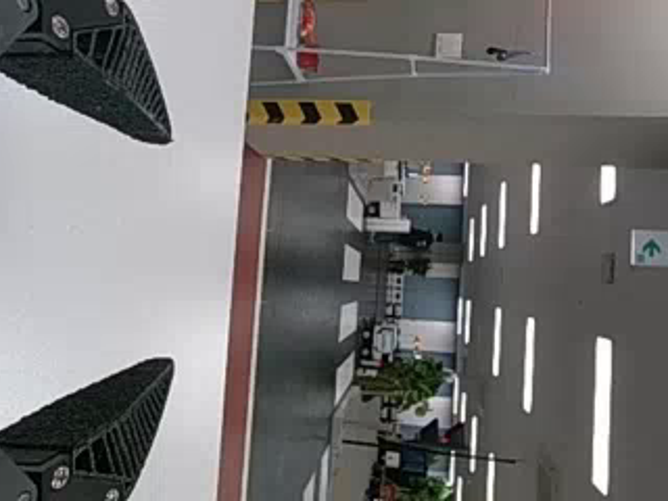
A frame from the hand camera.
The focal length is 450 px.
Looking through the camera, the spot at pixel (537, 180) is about 630 centimeters away.
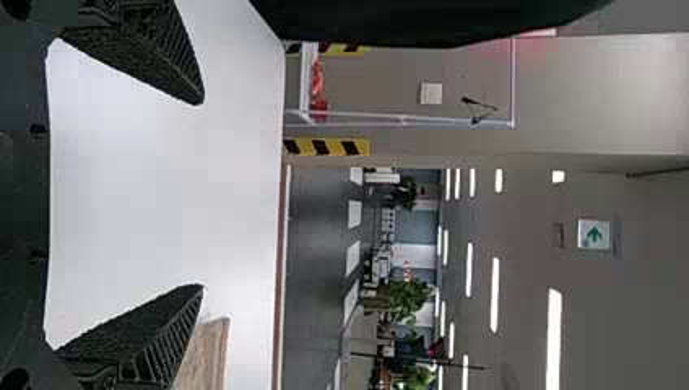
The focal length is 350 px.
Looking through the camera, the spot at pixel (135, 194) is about 31 centimeters away.
